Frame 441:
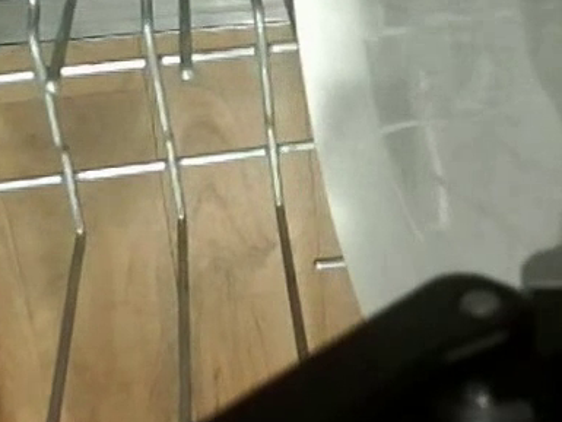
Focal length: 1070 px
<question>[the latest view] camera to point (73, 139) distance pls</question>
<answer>roughly 110.7 centimetres</answer>
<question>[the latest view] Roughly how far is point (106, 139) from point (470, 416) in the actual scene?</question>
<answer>roughly 101.1 centimetres</answer>
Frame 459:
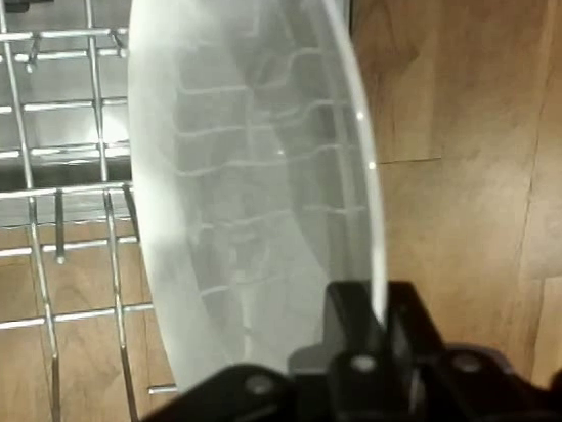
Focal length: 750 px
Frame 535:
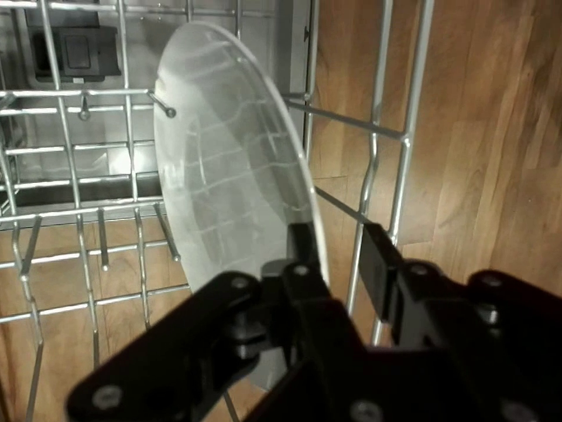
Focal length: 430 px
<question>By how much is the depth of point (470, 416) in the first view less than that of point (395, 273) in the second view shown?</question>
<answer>106.0 centimetres</answer>
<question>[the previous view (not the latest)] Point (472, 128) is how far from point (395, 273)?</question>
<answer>roughly 24.7 centimetres</answer>
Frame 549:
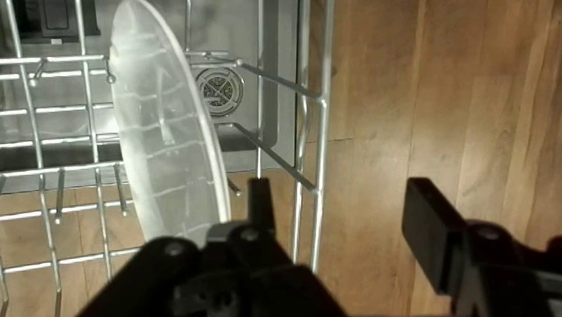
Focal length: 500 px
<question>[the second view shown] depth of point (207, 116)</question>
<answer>roughly 23.7 centimetres</answer>
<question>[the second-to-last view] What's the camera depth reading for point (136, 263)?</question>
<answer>roughly 97.2 centimetres</answer>
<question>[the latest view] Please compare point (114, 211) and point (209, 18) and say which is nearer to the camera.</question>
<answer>point (209, 18)</answer>
